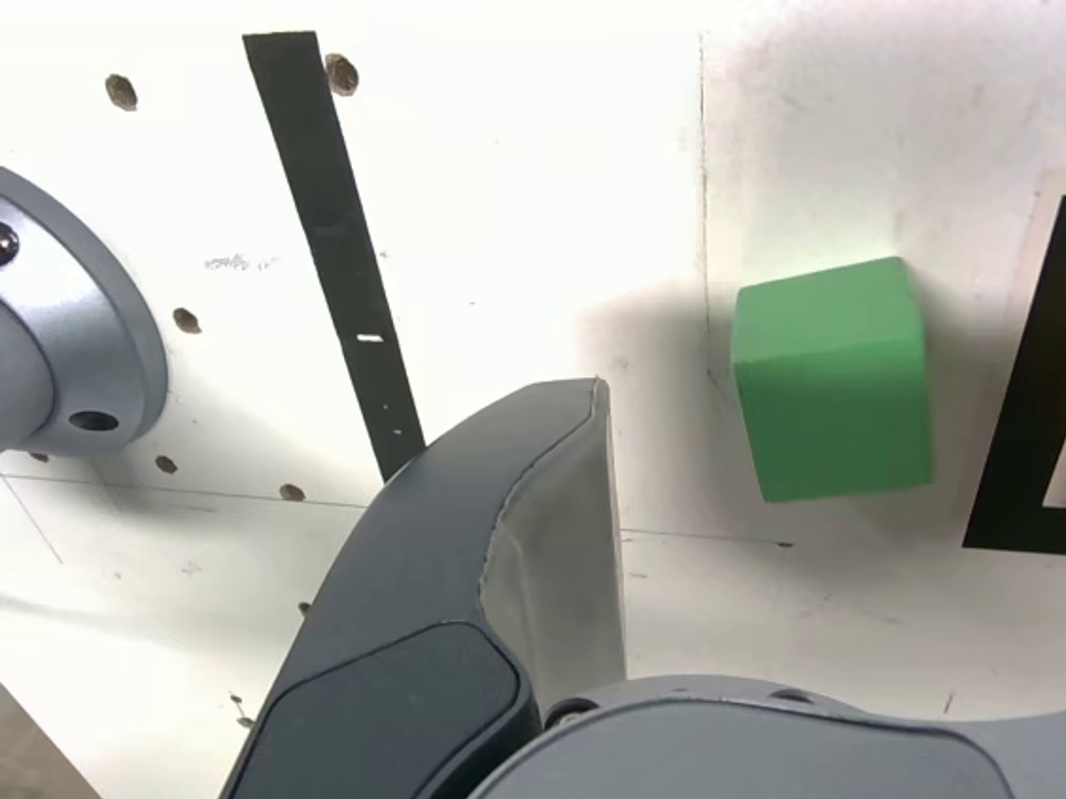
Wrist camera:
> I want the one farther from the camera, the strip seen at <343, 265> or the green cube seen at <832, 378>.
The strip
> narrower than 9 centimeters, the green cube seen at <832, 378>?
Yes
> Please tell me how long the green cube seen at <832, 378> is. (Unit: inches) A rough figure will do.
2 inches
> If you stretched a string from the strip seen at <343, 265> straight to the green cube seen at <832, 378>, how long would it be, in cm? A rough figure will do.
14 centimeters
